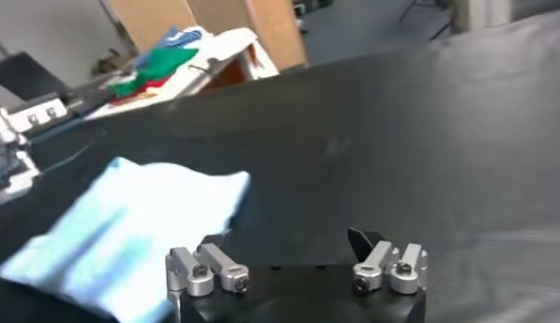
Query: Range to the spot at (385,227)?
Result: 25.4 cm
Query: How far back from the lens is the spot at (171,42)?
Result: 117.7 cm
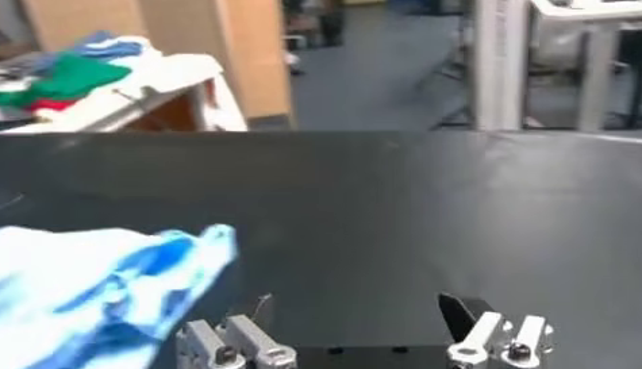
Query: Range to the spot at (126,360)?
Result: 30.6 cm
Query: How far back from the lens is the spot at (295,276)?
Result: 37.7 cm
